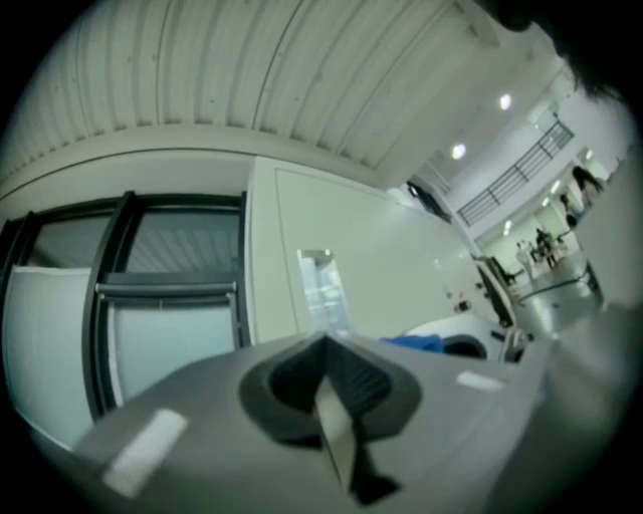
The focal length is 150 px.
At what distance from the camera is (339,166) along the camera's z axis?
1.186m

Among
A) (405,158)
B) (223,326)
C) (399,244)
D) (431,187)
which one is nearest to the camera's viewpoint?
(399,244)

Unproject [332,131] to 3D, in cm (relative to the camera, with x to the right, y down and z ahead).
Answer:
(7.4, -104.0, 103.4)

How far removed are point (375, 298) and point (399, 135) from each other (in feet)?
5.553

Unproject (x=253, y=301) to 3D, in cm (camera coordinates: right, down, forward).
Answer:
(-5.7, 3.7, 11.6)

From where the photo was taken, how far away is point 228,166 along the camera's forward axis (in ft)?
2.635

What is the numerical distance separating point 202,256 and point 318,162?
44.04 inches

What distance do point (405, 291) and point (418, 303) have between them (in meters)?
0.032

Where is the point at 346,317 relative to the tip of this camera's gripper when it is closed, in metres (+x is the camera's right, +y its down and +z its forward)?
(0.014, 0.006, 0.030)

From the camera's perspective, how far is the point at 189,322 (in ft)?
1.971

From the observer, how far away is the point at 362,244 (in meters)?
0.206

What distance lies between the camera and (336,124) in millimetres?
991

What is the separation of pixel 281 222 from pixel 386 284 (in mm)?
151

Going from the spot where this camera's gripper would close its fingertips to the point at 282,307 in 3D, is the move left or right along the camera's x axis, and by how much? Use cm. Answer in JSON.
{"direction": "left", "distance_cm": 4.1}

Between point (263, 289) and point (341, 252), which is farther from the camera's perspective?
point (341, 252)

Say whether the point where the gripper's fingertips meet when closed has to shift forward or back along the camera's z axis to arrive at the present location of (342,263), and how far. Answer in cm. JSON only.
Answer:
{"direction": "forward", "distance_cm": 6.2}

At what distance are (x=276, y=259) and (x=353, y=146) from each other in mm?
1506

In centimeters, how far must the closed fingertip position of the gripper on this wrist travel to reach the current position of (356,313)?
4.5

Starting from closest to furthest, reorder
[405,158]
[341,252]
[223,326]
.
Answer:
[341,252] → [223,326] → [405,158]

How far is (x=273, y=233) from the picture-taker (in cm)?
15.2

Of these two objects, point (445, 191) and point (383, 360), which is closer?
point (383, 360)

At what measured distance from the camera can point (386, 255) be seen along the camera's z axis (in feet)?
0.717

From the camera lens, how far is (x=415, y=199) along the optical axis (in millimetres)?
2110

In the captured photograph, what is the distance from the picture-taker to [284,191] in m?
0.190

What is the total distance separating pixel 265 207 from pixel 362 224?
0.470ft

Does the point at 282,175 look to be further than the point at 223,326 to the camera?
No

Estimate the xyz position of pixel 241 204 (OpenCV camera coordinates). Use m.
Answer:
(-0.595, -0.387, 0.999)
